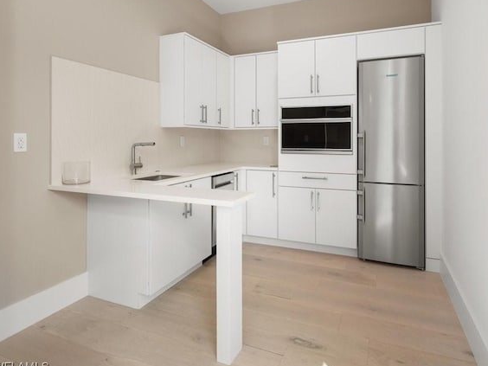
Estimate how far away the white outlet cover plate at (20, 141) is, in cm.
194.8
